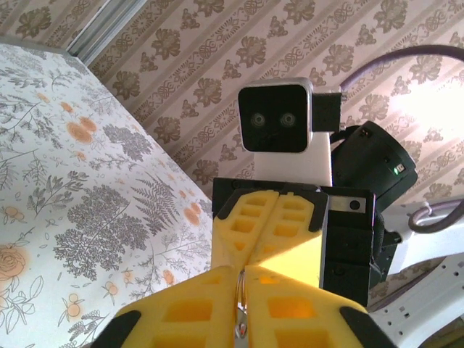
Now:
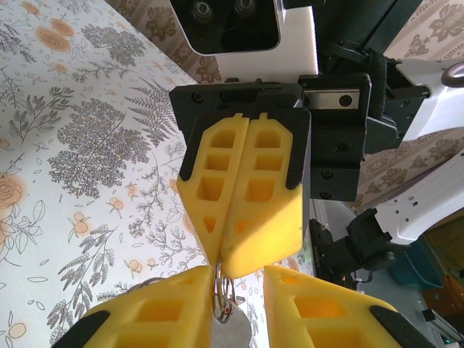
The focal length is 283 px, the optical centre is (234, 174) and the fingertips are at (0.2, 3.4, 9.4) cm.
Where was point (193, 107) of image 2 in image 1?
[230, 190]
